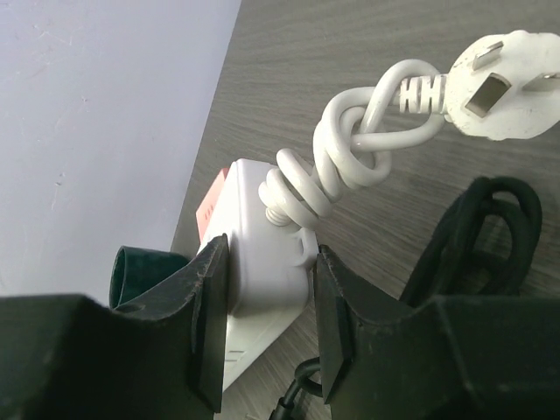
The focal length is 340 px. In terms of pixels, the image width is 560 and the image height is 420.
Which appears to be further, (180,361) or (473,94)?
(473,94)

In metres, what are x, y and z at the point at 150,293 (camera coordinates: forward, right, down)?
(0.087, -0.033, 0.021)

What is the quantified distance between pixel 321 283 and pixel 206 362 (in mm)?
44

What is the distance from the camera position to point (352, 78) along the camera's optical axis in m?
0.264

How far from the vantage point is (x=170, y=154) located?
57.2cm

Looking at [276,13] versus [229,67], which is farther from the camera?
[229,67]

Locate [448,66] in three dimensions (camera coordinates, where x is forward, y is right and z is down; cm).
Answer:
(19.8, 9.7, -8.3)

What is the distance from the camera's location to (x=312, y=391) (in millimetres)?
205

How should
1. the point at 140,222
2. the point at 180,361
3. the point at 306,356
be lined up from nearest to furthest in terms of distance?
1. the point at 180,361
2. the point at 306,356
3. the point at 140,222

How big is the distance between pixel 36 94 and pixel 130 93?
0.393ft

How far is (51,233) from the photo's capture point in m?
0.525

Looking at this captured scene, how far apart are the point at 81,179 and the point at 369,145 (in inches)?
20.70

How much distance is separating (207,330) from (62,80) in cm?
52.0

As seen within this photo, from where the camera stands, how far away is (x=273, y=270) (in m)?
0.127

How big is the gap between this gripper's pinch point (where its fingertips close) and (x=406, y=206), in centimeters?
9.8

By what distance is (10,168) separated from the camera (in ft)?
1.551

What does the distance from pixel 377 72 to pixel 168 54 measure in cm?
39.4

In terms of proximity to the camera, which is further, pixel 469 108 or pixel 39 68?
pixel 39 68

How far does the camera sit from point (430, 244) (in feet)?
0.516

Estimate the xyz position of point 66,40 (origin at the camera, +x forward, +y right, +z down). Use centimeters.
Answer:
(45.6, -29.0, -22.7)

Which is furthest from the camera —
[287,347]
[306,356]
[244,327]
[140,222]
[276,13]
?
[140,222]

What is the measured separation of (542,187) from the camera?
0.492 ft

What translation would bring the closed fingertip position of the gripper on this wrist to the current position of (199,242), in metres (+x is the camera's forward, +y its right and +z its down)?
(0.307, -0.106, 0.026)

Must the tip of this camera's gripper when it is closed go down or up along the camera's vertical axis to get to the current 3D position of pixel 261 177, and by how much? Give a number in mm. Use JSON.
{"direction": "up", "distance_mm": 33}

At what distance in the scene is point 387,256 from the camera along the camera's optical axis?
210 mm

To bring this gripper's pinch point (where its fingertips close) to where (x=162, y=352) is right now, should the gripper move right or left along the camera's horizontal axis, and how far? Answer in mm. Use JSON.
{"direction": "left", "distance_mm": 16}

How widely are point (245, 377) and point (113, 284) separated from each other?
0.254 m
